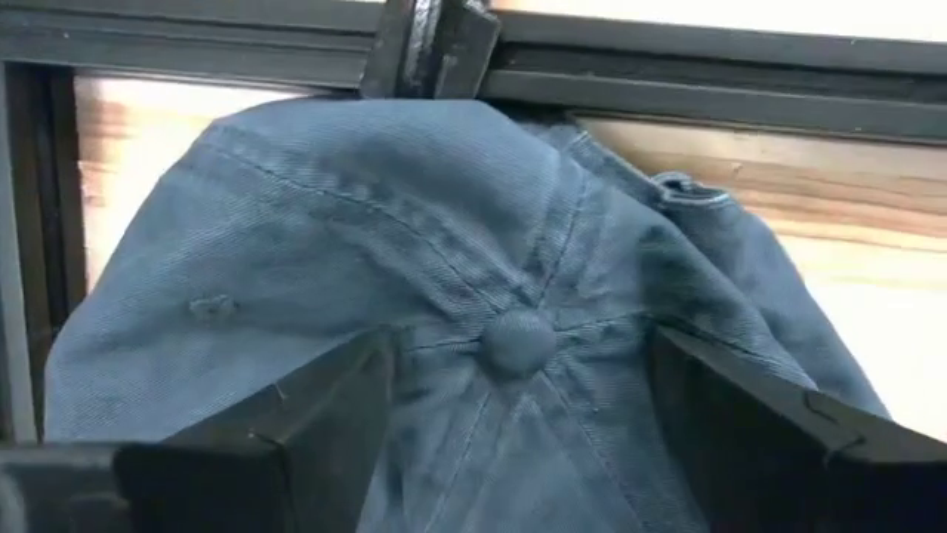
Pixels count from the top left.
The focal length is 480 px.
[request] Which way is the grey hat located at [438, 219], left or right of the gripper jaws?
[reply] left
